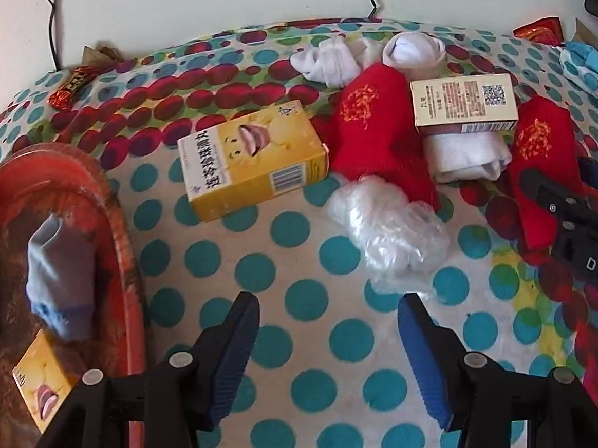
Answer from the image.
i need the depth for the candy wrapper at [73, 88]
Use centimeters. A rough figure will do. 24 centimeters
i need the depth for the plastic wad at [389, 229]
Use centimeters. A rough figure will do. 16 centimeters
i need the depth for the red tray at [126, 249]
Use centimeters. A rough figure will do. 14 centimeters
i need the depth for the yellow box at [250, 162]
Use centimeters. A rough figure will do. 18 centimeters
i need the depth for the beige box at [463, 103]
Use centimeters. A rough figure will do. 16 centimeters
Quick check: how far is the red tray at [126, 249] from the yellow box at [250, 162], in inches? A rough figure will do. 3 inches
